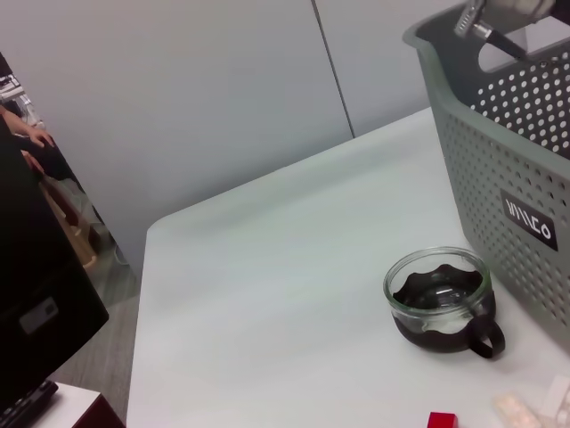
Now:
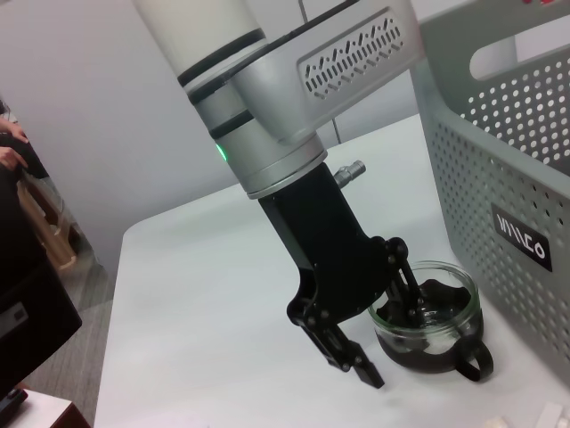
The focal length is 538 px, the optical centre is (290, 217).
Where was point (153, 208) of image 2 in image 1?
[174, 205]
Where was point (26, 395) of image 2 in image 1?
[56, 387]
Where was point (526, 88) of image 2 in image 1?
[534, 79]
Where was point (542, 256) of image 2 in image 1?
[548, 236]
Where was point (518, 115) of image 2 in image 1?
[527, 105]
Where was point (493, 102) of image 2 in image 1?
[502, 93]
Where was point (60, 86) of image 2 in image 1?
[84, 89]
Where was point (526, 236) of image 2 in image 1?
[533, 219]
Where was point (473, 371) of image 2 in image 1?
[486, 349]
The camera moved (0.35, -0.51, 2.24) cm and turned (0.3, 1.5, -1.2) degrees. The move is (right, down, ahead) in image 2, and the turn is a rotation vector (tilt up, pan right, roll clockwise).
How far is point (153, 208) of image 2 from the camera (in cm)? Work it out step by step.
Same point in image 1: (174, 205)
Lens distortion: small
With the camera's turn undone = (174, 205) rotated by (-0.3, -1.5, 1.2) degrees = (159, 205)
Shift in x = 159 − 153 = 6 px, too small to triangulate
Depth by eye ≈ 79.5 cm
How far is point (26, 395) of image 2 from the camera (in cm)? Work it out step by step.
Same point in image 1: (56, 387)
Lens distortion: small
With the camera's turn undone = (56, 387) rotated by (-0.3, -1.5, 1.2) degrees = (35, 387)
Shift in x = 35 − 26 = 9 px, too small to triangulate
Depth by eye ≈ 83.8 cm
